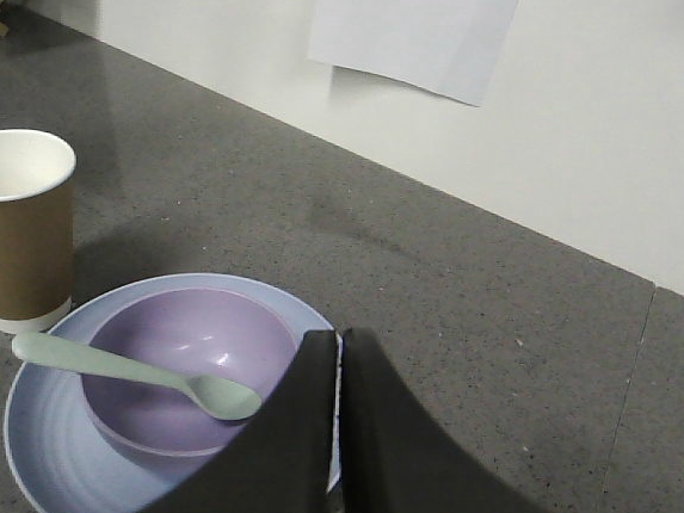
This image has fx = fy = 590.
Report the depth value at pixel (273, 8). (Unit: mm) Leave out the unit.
711

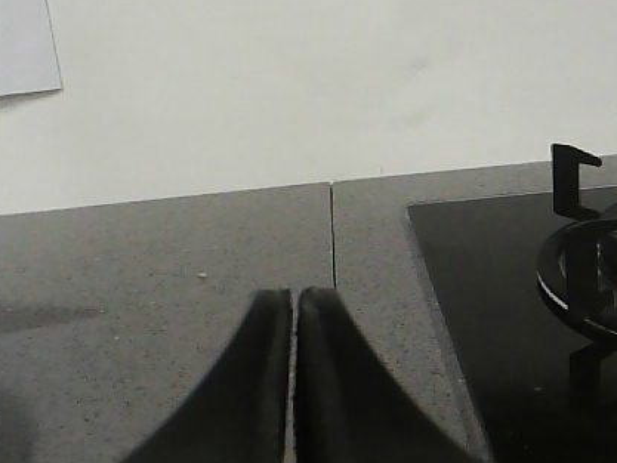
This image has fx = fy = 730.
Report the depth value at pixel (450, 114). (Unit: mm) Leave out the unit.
658

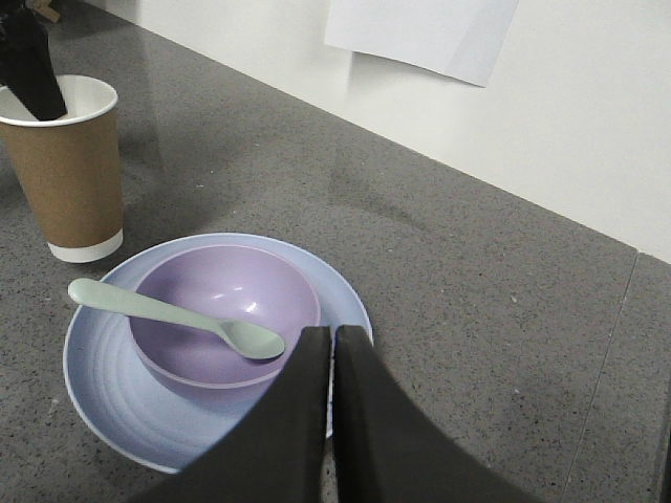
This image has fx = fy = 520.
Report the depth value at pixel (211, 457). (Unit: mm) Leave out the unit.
67

